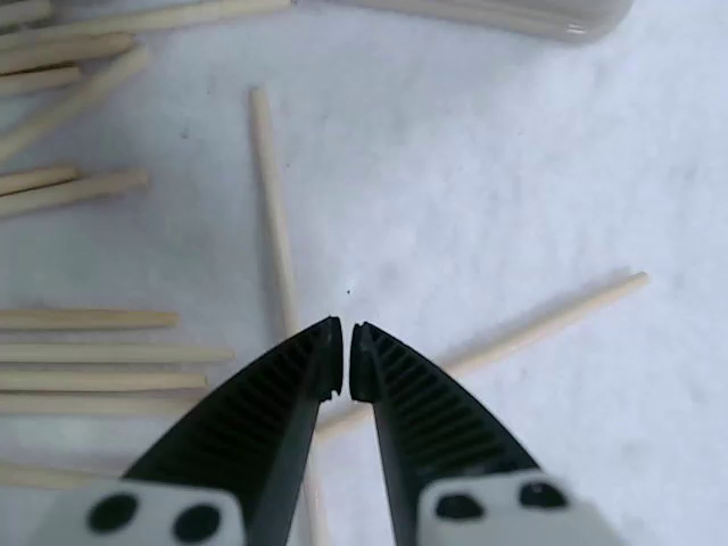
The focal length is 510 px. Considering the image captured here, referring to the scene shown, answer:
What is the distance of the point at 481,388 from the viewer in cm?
15.6

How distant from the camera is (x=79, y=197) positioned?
148 mm

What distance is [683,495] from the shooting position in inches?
6.27

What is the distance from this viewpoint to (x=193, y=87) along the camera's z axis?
0.494 feet

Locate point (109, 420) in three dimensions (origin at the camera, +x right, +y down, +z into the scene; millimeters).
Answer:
(-76, 42, 149)

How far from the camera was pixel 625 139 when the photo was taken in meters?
0.159

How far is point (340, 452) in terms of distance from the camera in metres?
0.153

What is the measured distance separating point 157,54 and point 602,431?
0.572 feet

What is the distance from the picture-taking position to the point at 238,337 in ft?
0.496

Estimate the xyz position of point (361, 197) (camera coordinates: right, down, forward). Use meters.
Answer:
(-0.003, -0.023, 0.154)

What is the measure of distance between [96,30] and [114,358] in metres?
0.095

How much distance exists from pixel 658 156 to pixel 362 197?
3.65 inches

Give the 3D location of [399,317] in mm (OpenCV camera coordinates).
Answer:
(8, 13, 154)

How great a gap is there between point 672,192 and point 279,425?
5.48 inches

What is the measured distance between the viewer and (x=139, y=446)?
0.149m

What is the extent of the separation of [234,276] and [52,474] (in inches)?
3.02

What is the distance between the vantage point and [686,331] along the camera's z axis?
0.160m

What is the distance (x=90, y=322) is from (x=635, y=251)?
16.4 centimetres
